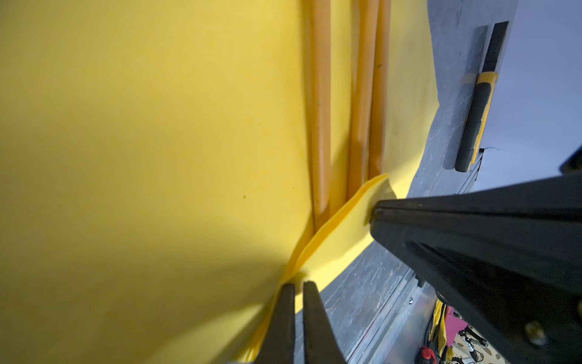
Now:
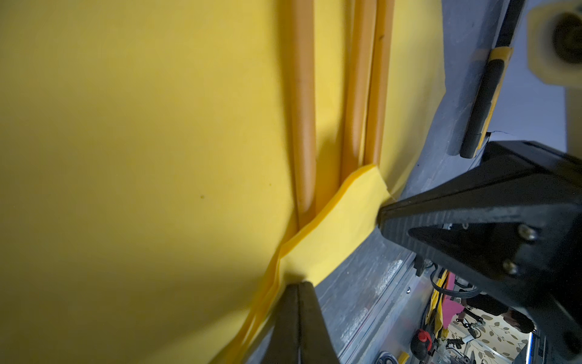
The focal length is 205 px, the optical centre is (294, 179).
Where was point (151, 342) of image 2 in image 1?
[202, 313]
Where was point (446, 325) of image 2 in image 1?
[449, 342]
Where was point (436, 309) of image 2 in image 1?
[439, 325]
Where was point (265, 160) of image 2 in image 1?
[294, 165]
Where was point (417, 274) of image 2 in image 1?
[419, 285]
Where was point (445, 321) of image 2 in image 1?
[449, 338]
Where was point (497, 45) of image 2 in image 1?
[484, 70]
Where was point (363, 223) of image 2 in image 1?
hidden
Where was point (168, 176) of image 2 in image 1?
[227, 173]
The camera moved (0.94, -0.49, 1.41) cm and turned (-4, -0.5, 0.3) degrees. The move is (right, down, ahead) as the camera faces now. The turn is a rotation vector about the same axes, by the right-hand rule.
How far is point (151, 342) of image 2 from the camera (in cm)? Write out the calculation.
In image 1: (202, 313)
Lens distortion: small, but non-square pixels can throw off triangulation
Estimated depth ≈ 5.5 cm
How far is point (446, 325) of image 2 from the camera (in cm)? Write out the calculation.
In image 1: (449, 342)
Lens distortion: small, but non-square pixels can throw off triangulation
Estimated depth ≈ 61.4 cm
